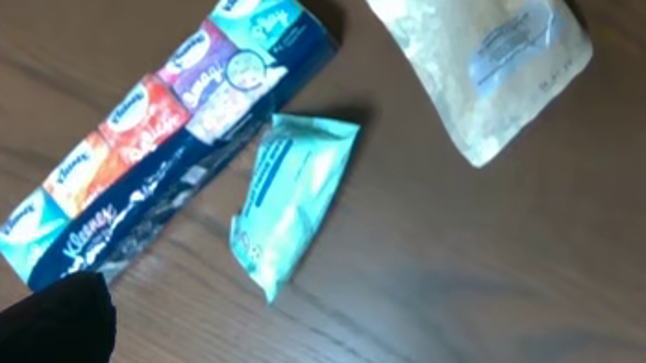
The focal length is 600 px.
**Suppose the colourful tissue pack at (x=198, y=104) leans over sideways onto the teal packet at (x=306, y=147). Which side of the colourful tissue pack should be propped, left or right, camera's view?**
right

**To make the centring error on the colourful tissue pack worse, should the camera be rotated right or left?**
right

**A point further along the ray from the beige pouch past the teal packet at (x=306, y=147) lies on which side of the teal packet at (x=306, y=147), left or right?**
left

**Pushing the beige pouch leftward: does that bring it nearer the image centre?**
yes

